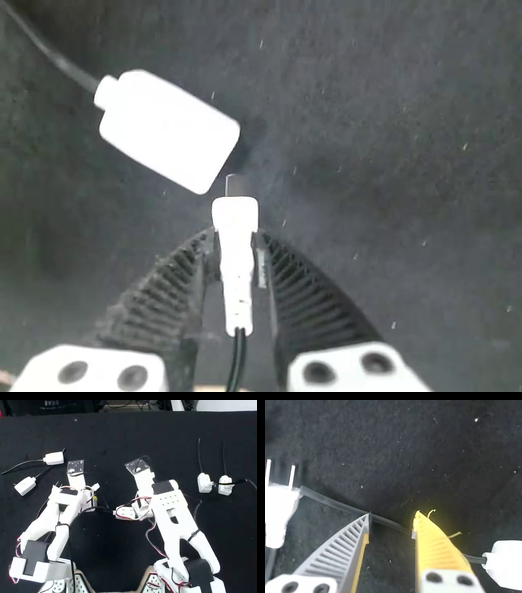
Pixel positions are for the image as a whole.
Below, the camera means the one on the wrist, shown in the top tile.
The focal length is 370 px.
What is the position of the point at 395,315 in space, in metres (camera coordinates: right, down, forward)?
(0.070, 0.063, 0.187)

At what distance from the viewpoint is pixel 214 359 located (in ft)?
0.653

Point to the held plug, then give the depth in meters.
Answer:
[234, 245], 0.125 meters

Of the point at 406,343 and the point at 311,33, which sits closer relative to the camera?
the point at 311,33

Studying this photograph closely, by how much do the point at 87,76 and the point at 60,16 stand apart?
0.023 m

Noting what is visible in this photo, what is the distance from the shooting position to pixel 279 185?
0.165m

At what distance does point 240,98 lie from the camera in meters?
0.153

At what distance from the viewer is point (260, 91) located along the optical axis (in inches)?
5.96

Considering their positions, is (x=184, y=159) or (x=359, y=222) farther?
(x=359, y=222)

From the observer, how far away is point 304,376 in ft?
0.241

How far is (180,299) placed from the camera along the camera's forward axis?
3.74 inches

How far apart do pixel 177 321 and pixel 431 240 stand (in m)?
0.131

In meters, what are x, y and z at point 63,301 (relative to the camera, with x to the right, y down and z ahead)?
(-0.099, 0.057, 0.190)

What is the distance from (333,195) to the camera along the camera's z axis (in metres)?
0.166

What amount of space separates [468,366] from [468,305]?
0.131 feet

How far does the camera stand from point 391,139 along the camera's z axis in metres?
0.156

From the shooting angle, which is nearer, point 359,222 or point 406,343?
point 359,222

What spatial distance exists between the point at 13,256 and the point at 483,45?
228 millimetres

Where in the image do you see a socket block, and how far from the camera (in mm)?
(167, 131), 134 mm
